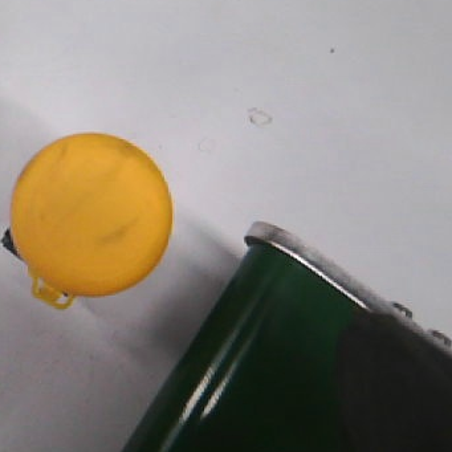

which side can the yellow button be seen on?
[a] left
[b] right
[a]
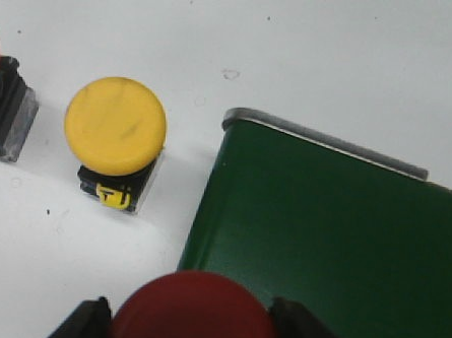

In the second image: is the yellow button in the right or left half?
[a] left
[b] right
[a]
